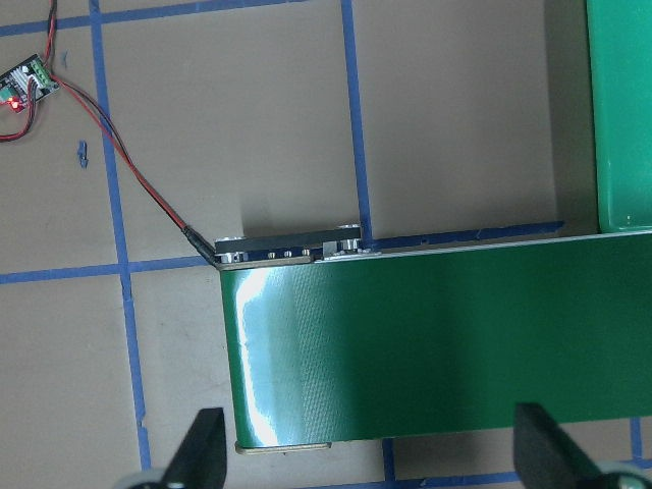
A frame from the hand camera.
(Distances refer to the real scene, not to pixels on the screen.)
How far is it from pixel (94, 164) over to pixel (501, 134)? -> 39.3 centimeters
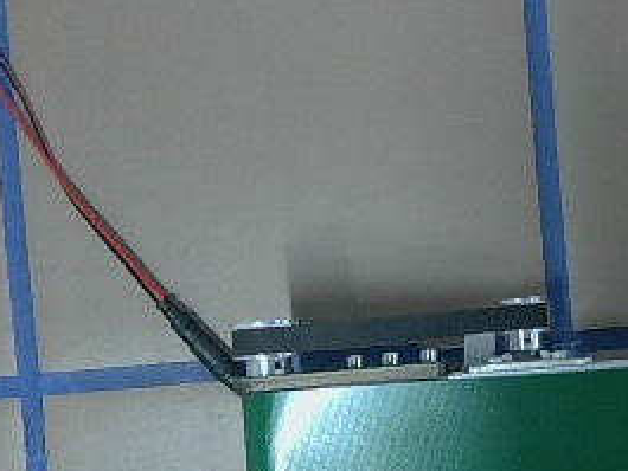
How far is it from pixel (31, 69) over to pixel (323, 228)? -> 15.0 centimeters
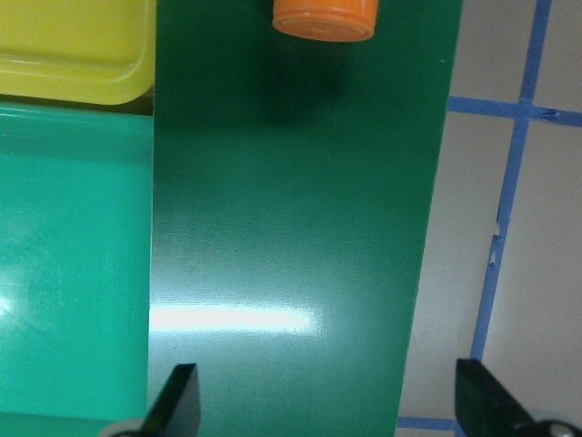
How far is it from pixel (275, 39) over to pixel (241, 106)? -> 3.6 centimeters
